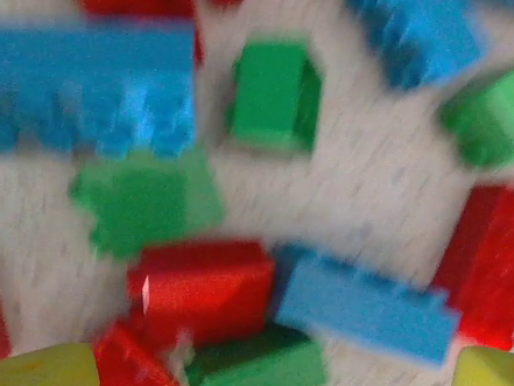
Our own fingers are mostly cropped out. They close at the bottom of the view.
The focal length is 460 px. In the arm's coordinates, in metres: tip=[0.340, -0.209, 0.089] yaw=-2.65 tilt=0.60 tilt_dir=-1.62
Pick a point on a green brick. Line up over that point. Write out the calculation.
Green brick: at (243, 377)
Going straight down, the gripper lands at: (222, 318)
Gap right in the image ≈ 0.005 m
Gap up in the image ≈ -0.016 m
Image right, in the arm's axes = (cos(yaw), sin(yaw)) = (cos(-2.65), sin(-2.65)) = (-0.882, -0.472)
Image up, in the arm's axes = (-sin(yaw), cos(yaw)) = (0.472, -0.882)
Move = gap right × image right + gap up × image up = 0.005 × (-0.882, -0.472) + (-0.016) × (0.472, -0.882) = (-0.012, 0.012) m
Goal = tip + move = (0.340, -0.209) + (-0.012, 0.012) = (0.328, -0.197) m
Distance to move = √((-0.012)² + 0.012²) = 0.017 m
Lined up to begin with (within 0.02 m)? 0.017 < 0.02, so yes
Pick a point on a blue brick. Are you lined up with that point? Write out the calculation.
Blue brick: at (100, 86)
Going straight down, the gripper lands at: (222, 318)
Gap right in the image ≈ -0.035 m
Gap up in the image ≈ 0.064 m
Image right, in the arm's axes = (cos(yaw), sin(yaw)) = (cos(-2.65), sin(-2.65)) = (-0.882, -0.472)
Image up, in the arm's axes = (-sin(yaw), cos(yaw)) = (0.472, -0.882)
Move = gap right × image right + gap up × image up = -0.035 × (-0.882, -0.472) + 0.064 × (0.472, -0.882) = (0.061, -0.040) m
Goal = tip + move = (0.340, -0.209) + (0.061, -0.040) = (0.401, -0.249) m
Distance to move = √(0.061² + (-0.040)²) = 0.073 m
Lined up (within 0.02 m)? 0.073 ≥ 0.02, so no
